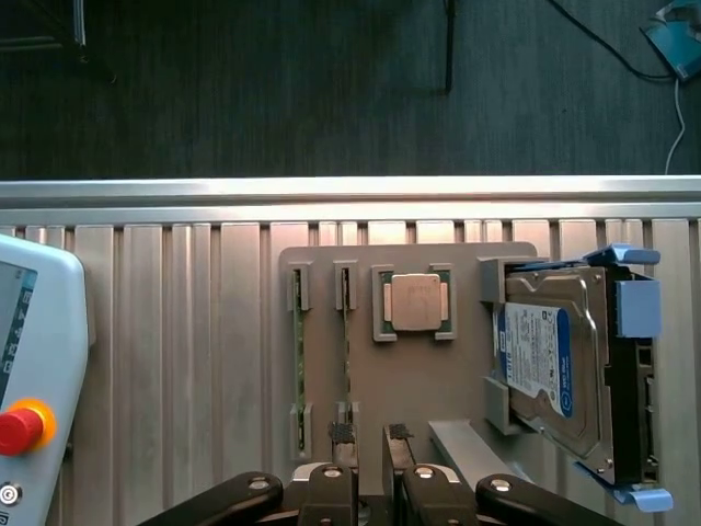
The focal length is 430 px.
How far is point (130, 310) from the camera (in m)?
0.347
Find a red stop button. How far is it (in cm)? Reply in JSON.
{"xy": [20, 424], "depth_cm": 28.4}
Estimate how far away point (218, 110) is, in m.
1.208
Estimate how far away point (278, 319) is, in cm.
34.8
